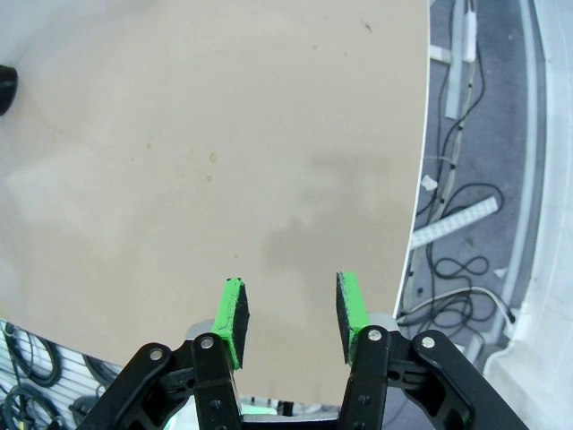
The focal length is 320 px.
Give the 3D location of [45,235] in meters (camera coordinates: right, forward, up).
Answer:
(-0.331, 0.358, -0.019)

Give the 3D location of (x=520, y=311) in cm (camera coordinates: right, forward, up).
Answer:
(106.6, 117.2, -41.1)

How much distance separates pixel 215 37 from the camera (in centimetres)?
32.0

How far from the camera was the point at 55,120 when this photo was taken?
0.336 m

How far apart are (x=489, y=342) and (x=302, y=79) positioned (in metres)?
1.513

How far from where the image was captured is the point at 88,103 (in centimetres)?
33.3

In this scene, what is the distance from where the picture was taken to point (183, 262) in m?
0.356

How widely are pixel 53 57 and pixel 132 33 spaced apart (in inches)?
5.31

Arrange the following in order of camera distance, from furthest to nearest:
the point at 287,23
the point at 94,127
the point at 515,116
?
the point at 515,116 → the point at 94,127 → the point at 287,23

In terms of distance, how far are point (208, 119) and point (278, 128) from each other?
78 millimetres

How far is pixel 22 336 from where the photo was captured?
21.16 inches

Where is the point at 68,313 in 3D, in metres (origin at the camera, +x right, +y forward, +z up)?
(-0.308, 0.372, -0.129)

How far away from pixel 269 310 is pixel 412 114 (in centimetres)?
27.3

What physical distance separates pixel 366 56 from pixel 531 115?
4.251 ft

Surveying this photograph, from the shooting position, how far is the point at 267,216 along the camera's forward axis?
347 millimetres

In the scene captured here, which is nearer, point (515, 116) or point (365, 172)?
point (365, 172)

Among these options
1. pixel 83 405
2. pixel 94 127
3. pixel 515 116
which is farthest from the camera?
pixel 515 116

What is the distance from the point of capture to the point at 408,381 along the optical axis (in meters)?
0.100

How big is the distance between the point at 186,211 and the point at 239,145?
9.3 centimetres

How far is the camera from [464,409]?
7.5 centimetres

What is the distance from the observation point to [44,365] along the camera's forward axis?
0.550 m

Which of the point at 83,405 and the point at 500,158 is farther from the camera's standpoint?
the point at 500,158
